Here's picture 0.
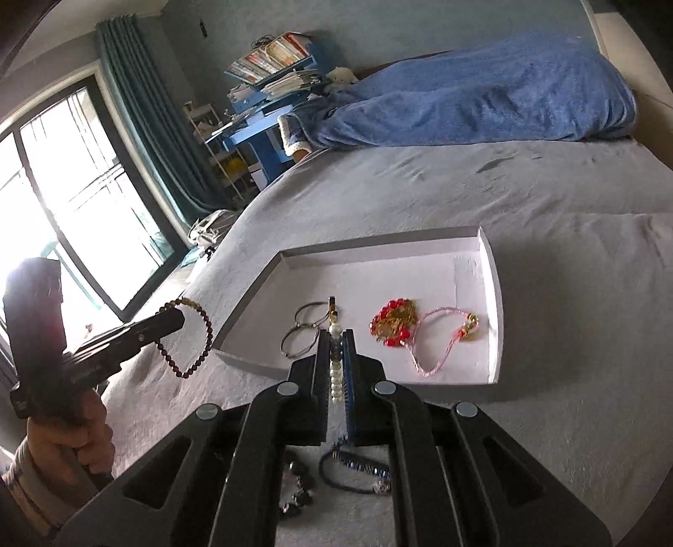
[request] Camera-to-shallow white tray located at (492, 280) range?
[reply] 20.1 centimetres.
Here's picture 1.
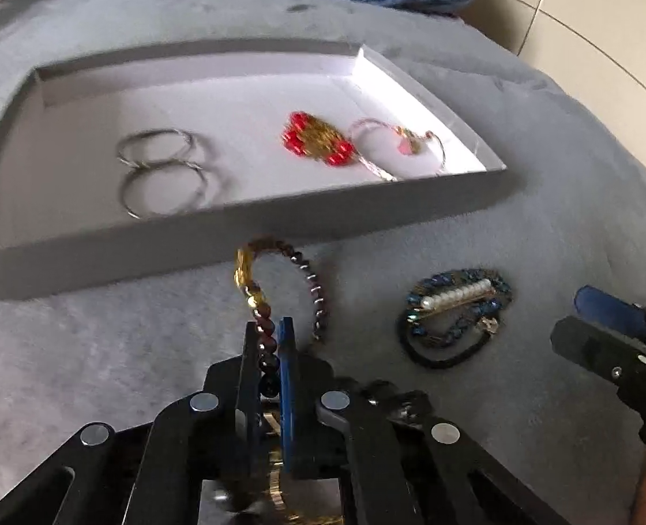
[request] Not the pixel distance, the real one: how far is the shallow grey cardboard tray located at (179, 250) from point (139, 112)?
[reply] 14.2 centimetres.
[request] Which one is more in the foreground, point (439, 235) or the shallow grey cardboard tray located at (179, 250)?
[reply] The shallow grey cardboard tray located at (179, 250).
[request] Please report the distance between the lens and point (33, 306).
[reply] 11.3 centimetres.
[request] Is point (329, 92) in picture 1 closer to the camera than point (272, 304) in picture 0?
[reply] Yes.
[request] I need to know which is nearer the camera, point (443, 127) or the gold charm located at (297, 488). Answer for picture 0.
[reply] The gold charm located at (297, 488).
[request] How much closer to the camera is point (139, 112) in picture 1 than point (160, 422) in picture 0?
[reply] 4.1 centimetres.
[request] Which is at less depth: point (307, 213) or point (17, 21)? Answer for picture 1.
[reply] Point (307, 213).
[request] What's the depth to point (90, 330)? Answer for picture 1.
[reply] 11.7 centimetres.
